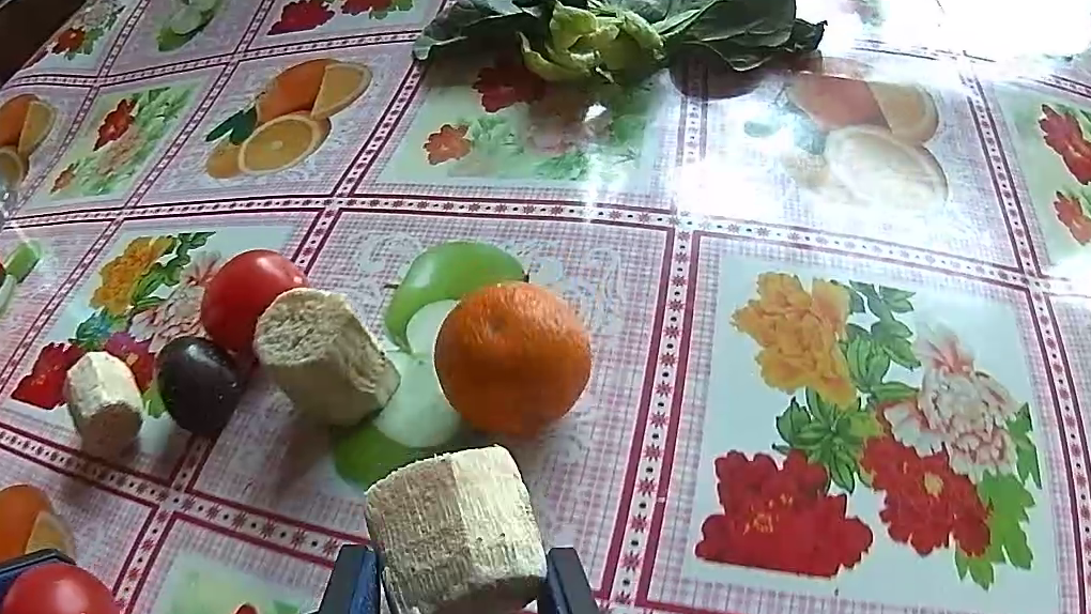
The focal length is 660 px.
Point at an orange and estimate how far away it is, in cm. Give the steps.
Location: (510, 351)
Edge pixels: (434, 359), (590, 359)
Size in the image = 590 − 434 = 156 px
True size ≈ 3.6 cm
Depth = focal length × true size / size in the image = 660 × 3.6 / 156 = 15.2 cm
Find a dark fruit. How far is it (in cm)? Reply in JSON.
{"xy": [196, 370], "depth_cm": 17.3}
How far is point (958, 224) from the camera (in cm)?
16.4
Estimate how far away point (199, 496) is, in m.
0.173
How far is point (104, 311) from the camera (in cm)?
23.5
